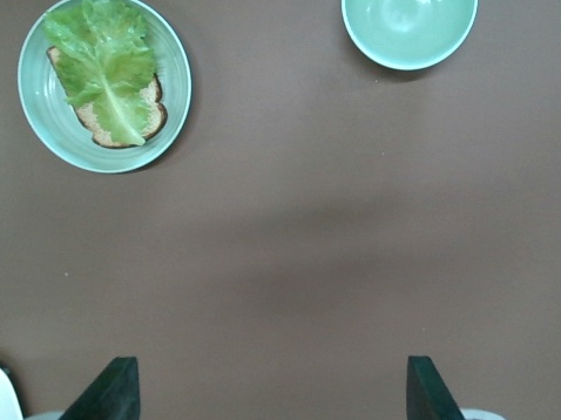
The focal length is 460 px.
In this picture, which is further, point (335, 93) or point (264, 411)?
point (264, 411)

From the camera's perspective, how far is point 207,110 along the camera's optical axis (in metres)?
0.530

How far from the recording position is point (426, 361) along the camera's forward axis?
14.2 centimetres

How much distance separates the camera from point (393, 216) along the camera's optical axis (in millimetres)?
528

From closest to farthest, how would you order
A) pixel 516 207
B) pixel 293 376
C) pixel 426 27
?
1. pixel 426 27
2. pixel 516 207
3. pixel 293 376

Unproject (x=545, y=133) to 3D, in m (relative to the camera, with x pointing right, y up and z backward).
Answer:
(0.299, 0.087, -0.494)

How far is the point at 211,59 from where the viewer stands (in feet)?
1.703

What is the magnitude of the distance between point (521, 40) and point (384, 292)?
0.325 metres

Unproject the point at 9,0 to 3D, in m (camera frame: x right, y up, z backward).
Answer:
(-0.314, 0.244, -0.533)

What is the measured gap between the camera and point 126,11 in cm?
49.6

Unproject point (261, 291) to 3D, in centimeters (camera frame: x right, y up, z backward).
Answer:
(-2.3, -9.9, -56.0)

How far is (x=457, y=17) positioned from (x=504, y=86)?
0.097 metres

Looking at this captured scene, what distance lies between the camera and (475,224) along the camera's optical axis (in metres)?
0.519

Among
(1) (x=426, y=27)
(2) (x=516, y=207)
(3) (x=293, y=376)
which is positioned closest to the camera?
(1) (x=426, y=27)

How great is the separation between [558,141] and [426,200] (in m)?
0.160

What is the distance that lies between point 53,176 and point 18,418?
314 mm

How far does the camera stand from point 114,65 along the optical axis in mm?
497

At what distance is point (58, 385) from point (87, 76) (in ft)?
1.307

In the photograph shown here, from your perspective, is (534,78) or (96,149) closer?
(534,78)

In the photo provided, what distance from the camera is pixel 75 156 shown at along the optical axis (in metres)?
0.538

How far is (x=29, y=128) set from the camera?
0.556 metres

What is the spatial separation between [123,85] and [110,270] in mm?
228

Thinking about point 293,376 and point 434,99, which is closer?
point 434,99
